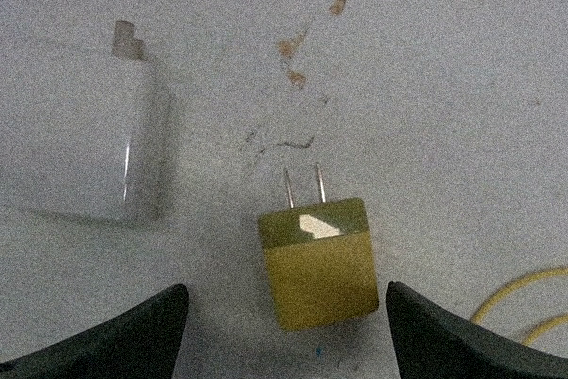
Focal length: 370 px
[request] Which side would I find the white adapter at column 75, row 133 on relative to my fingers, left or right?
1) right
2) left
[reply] 2
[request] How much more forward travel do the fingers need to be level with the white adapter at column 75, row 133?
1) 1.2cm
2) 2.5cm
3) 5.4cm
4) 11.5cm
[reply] 2
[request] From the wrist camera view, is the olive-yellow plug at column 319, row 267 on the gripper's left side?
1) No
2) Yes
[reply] 1
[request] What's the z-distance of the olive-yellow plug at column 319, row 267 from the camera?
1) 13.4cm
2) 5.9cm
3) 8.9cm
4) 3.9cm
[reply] 1
